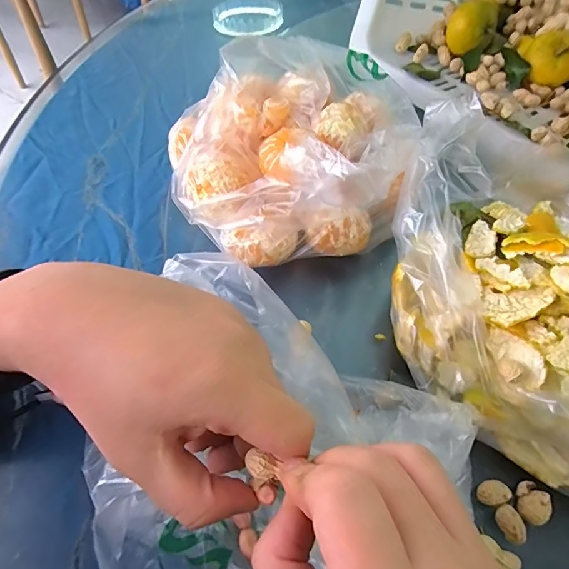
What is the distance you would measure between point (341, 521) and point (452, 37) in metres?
0.520

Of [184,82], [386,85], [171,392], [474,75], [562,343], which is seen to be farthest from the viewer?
[184,82]

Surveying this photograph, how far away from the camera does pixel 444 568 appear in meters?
0.121

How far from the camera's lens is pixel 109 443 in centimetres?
17.0

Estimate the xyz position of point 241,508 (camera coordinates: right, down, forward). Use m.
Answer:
(-0.019, 0.096, 0.180)

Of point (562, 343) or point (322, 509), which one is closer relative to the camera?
point (322, 509)

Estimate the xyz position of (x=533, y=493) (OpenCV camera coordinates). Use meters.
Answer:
(0.143, 0.120, 0.239)

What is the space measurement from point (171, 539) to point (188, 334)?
13.2cm

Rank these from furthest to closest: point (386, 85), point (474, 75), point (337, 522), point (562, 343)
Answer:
point (474, 75)
point (386, 85)
point (562, 343)
point (337, 522)

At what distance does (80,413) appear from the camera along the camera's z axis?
170mm

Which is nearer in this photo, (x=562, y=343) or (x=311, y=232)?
(x=562, y=343)

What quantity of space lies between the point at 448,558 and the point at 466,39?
0.513 meters

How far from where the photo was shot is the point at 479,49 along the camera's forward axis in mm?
462

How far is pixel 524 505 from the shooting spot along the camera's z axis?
236 mm

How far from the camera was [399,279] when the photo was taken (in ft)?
0.965

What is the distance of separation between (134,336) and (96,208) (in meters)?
0.290

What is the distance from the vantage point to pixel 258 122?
1.161ft

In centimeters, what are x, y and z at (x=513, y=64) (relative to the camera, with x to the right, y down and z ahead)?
(24.9, -24.1, 45.4)

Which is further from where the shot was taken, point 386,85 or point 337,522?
point 386,85

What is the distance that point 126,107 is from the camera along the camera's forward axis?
500mm

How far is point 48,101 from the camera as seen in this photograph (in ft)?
1.617

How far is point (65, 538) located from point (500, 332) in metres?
0.294

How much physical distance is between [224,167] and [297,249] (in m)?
0.085
